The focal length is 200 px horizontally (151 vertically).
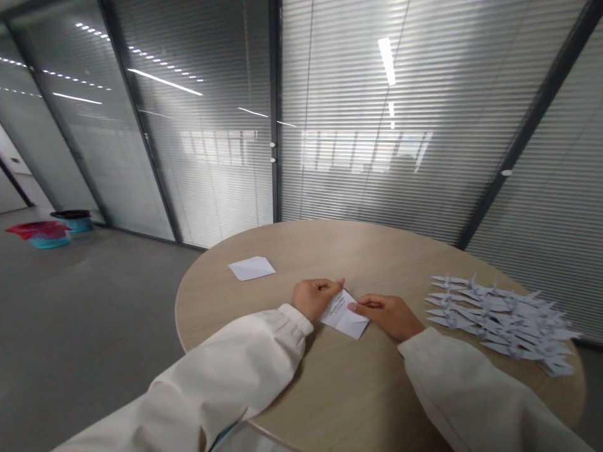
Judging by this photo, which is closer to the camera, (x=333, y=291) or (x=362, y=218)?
(x=333, y=291)

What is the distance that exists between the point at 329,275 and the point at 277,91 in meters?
1.241

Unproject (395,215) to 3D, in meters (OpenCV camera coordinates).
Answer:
(0.539, -0.078, 1.125)

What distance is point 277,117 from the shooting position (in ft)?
3.581

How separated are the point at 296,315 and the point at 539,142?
4.033ft

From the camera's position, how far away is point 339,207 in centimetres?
122.7

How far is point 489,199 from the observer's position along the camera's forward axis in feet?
2.946

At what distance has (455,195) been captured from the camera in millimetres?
1022

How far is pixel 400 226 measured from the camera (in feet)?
3.671

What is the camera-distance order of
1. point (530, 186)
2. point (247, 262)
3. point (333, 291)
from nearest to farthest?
point (333, 291), point (247, 262), point (530, 186)

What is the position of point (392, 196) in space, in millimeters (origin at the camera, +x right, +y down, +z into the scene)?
(515, -222, 1118)

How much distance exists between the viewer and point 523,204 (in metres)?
0.864

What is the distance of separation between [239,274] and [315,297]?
24.4cm

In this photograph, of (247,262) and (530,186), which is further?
(530,186)

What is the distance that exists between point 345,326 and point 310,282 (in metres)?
0.113

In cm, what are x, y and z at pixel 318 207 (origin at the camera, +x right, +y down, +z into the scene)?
(10.9, -15.3, 127.6)

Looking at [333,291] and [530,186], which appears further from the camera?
[530,186]

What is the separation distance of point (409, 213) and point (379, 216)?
156 millimetres

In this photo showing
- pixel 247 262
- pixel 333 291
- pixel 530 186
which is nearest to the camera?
pixel 333 291

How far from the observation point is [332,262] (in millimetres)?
575

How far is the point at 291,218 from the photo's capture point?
4.537 feet

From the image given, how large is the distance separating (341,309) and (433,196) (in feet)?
3.411

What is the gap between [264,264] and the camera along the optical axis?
0.535 metres
